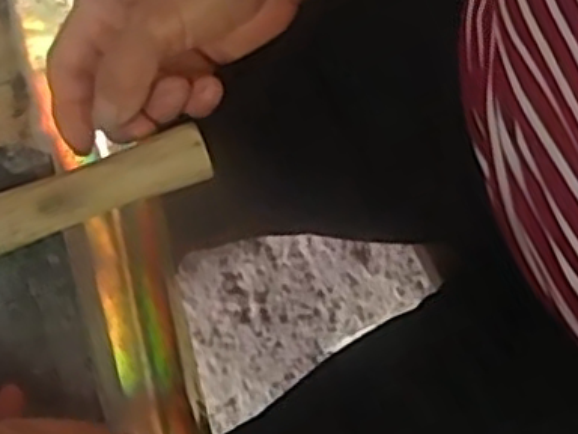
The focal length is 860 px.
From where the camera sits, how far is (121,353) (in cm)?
40.8

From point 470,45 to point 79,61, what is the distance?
0.175 metres

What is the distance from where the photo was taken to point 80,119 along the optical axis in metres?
0.374

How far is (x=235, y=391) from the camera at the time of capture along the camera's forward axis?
923mm

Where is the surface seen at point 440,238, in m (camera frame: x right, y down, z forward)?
(0.086, 0.012, 0.502)

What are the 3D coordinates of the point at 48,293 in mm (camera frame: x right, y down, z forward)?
(-97, 31, 348)

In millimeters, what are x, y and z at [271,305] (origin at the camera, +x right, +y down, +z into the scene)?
(-19, 95, 945)

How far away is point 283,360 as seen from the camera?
0.928m

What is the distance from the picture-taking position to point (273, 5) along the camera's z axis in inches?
13.51

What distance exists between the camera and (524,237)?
14.59 inches

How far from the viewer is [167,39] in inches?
12.71

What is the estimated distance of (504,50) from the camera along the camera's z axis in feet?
1.076

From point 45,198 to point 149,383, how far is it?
0.371 feet

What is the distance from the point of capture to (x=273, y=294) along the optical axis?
37.27 inches
